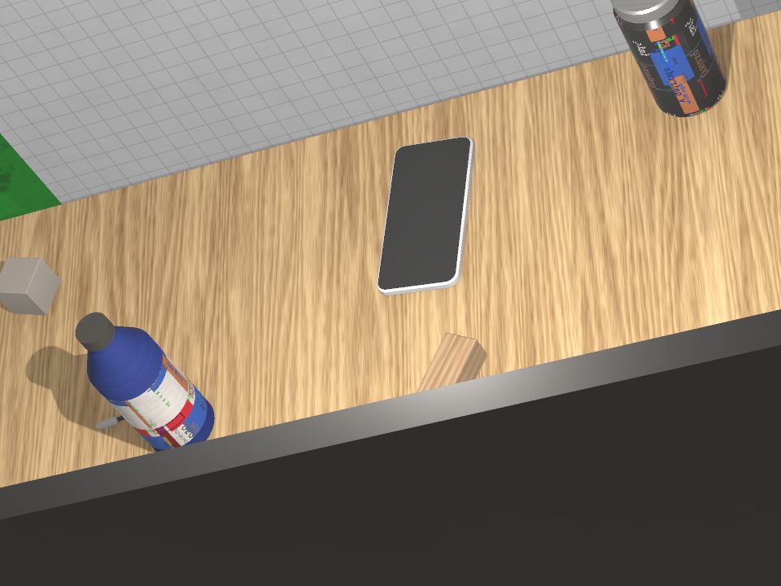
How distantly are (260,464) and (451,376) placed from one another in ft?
2.297

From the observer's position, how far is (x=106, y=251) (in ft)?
6.887

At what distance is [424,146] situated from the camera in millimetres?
2005

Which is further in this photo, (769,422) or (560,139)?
(560,139)

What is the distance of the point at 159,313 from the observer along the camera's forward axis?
2.031m

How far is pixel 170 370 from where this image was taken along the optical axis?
1873mm

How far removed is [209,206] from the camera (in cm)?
208.0

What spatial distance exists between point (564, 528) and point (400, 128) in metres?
0.892

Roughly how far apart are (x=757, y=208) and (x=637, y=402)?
77.4 centimetres

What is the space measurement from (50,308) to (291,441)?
99.1cm

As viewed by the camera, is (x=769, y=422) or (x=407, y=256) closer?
(x=769, y=422)

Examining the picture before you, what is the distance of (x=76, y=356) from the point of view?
6.699ft

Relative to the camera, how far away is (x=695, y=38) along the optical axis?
6.058ft

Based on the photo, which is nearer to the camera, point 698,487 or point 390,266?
point 698,487

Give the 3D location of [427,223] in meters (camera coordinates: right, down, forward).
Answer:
(0.032, -0.061, 1.954)

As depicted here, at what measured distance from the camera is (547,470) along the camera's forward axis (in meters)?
1.146

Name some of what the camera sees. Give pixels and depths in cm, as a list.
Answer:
- cube (28,286): 205.9 cm
- plug (109,422): 197.3 cm

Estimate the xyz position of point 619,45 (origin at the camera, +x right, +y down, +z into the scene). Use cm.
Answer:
(25.0, -27.1, 243.7)
